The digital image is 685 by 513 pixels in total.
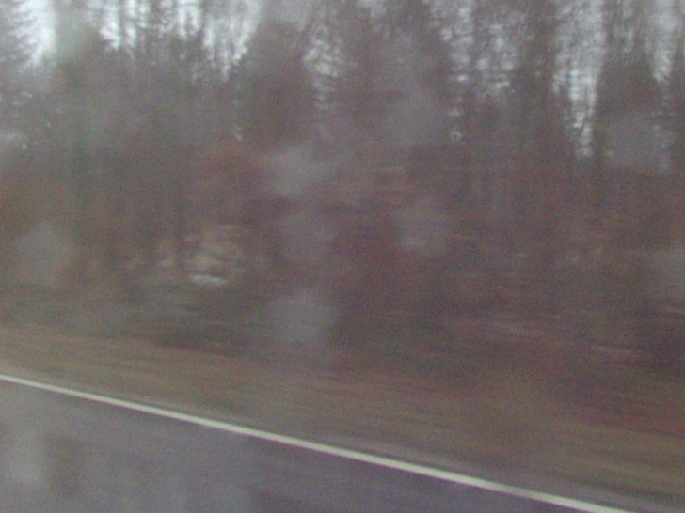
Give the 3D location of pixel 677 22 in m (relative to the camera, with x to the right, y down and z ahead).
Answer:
(4.22, -2.87, 11.61)

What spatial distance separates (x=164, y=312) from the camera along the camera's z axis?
1738 cm

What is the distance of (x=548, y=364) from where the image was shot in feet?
46.8

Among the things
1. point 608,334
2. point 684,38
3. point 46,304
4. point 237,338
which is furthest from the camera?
point 46,304

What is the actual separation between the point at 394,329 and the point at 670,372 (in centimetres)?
542

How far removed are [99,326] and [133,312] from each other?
89.4 inches

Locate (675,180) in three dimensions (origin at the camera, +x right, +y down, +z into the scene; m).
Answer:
(4.11, -0.92, 11.49)

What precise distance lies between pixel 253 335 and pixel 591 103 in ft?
20.3

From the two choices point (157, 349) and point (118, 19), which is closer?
point (157, 349)

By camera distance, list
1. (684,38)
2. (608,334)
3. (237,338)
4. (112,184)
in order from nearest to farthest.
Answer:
1. (684,38)
2. (237,338)
3. (608,334)
4. (112,184)

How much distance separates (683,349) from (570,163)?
3.16 meters

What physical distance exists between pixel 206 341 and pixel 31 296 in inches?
386

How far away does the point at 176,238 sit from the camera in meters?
53.9

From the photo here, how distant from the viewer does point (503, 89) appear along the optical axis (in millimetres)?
13955

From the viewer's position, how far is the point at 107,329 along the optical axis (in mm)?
17111

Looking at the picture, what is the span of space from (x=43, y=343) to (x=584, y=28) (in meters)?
9.45

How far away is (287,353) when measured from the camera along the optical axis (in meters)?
13.9

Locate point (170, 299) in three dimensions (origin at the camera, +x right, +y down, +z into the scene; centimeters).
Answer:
(-366, 87, 2028)

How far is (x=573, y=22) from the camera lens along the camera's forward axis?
1163 cm

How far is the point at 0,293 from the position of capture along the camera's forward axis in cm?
2258

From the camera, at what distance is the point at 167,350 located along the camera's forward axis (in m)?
15.1

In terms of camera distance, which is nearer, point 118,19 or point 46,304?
point 46,304
